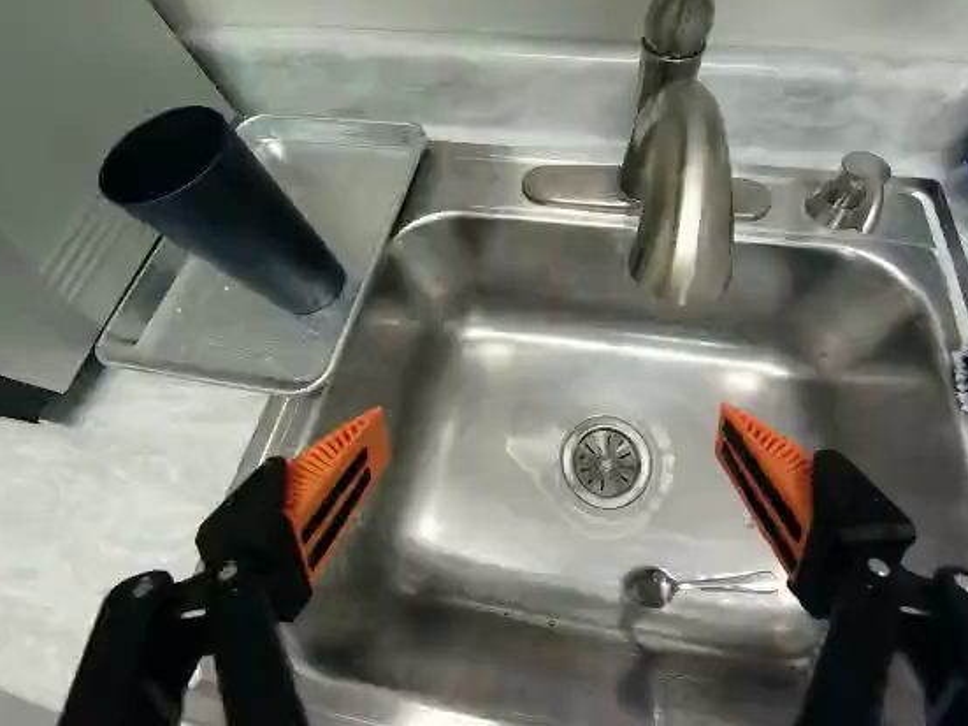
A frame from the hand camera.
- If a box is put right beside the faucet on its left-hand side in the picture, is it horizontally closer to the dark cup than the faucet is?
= yes
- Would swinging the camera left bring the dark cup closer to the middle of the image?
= yes
